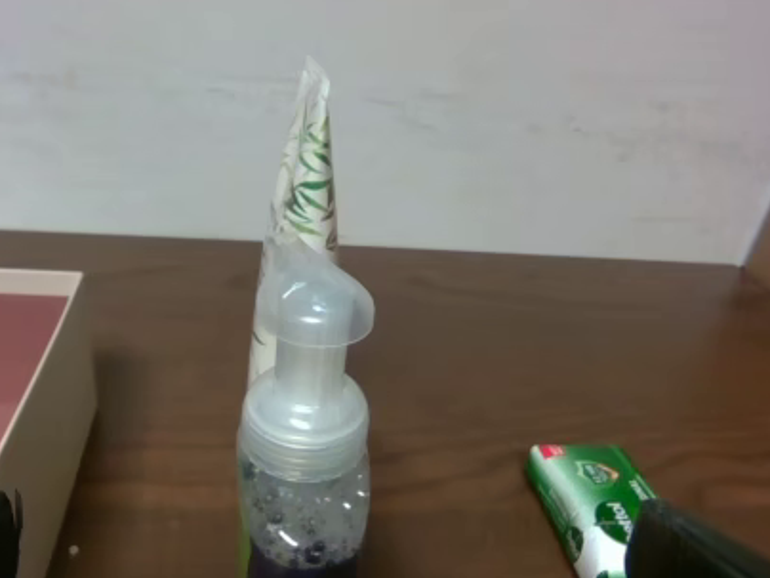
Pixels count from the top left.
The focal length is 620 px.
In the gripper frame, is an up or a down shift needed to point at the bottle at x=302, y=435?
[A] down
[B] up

A

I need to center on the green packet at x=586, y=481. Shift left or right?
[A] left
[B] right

B

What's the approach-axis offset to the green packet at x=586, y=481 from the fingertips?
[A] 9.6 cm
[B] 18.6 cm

B

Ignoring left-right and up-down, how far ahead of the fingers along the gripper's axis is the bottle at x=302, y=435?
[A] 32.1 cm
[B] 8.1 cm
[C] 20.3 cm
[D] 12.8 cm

B

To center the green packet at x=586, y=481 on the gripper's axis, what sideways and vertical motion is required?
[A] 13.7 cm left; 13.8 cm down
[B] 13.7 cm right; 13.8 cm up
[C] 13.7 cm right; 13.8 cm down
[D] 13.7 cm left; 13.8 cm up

C

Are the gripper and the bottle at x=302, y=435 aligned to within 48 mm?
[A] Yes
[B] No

A

